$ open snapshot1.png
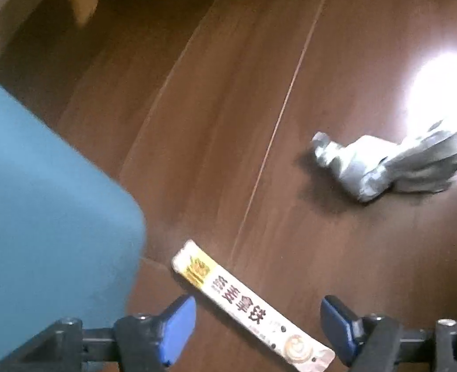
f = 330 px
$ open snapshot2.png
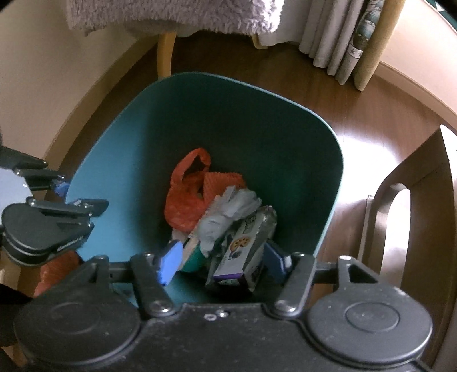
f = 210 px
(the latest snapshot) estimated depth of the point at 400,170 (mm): 370
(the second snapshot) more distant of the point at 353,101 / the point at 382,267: point at 353,101
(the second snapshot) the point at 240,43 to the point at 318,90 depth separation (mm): 99
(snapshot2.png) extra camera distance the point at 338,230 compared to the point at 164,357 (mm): 370
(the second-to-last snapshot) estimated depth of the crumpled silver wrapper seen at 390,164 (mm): 252
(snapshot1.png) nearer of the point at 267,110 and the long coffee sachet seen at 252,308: long coffee sachet seen at 252,308
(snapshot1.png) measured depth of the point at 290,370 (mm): 230
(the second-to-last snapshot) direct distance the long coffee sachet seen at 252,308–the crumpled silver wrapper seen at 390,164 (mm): 164
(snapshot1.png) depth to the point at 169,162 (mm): 321
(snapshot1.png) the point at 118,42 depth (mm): 420
